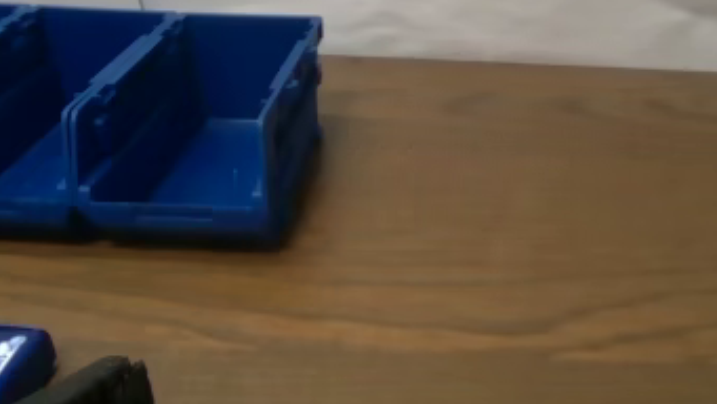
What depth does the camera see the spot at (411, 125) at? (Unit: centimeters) 46.6
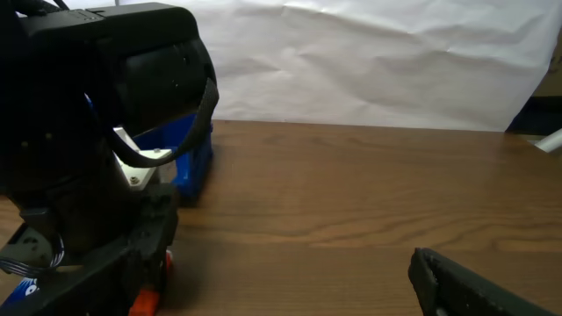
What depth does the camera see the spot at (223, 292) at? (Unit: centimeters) 25.5
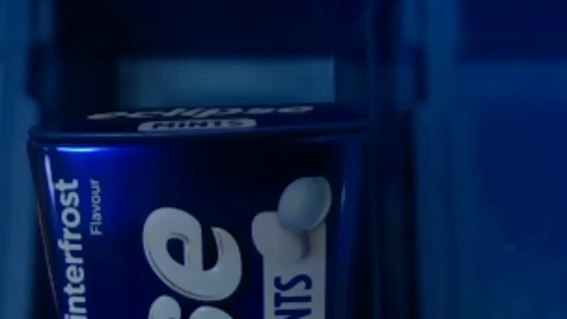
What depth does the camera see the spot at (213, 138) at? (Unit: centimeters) 6.8
